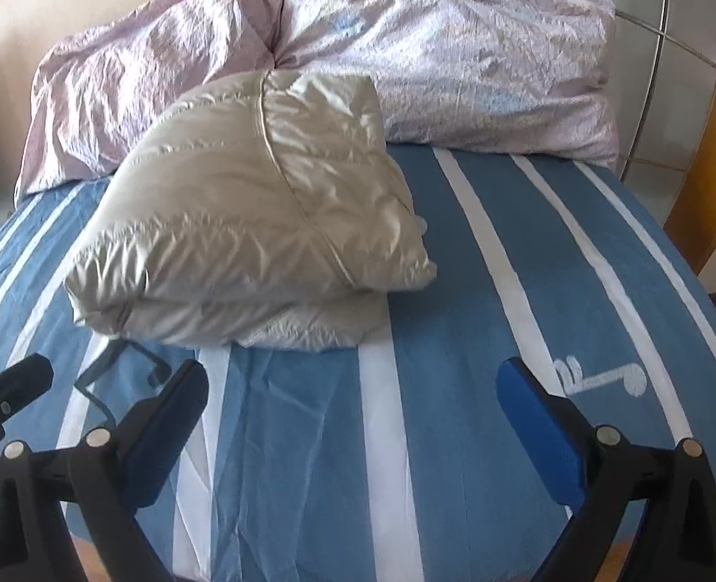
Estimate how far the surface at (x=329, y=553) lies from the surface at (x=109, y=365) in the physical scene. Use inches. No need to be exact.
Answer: 10
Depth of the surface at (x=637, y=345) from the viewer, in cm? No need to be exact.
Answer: 26
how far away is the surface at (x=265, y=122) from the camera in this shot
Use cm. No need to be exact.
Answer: 27
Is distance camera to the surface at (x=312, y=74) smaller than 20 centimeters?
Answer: No.
